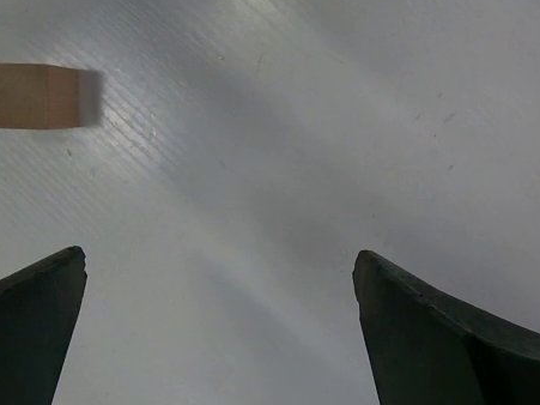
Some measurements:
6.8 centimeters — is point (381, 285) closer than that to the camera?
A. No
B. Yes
A
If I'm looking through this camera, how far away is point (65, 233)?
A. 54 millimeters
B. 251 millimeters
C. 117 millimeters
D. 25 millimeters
B
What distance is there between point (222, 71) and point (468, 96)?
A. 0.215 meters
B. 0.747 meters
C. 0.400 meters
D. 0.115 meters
D
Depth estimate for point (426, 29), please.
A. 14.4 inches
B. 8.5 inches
B
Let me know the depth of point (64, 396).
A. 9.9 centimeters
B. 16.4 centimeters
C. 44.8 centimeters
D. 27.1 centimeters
D
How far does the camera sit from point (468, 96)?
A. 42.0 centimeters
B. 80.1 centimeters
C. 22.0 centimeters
C
